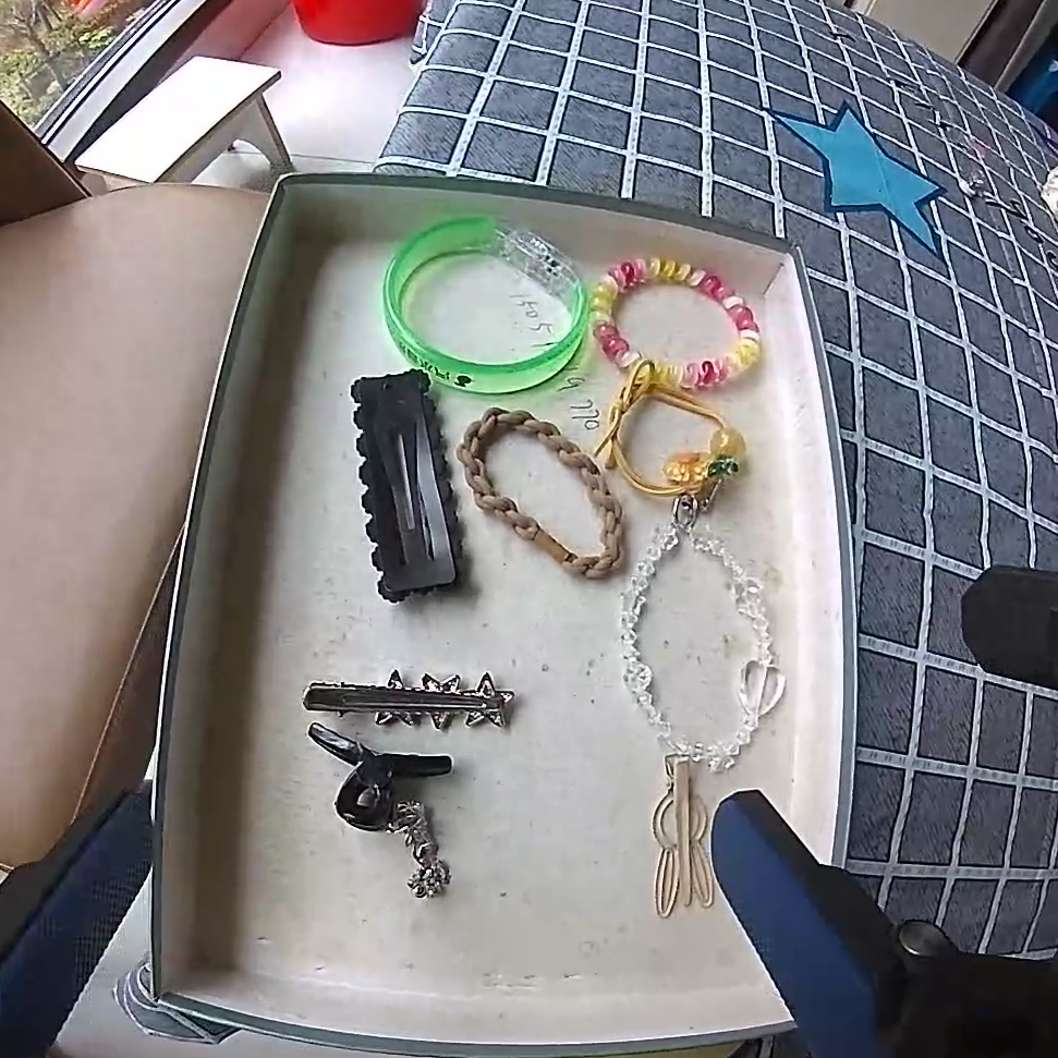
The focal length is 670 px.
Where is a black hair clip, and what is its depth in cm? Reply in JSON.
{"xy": [408, 497], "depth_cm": 16.9}
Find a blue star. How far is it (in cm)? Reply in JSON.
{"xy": [861, 177], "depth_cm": 21.9}
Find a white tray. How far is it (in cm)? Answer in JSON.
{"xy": [292, 924], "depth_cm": 15.5}
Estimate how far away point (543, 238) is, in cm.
19.3
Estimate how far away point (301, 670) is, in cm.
16.8
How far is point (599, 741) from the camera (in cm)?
16.4
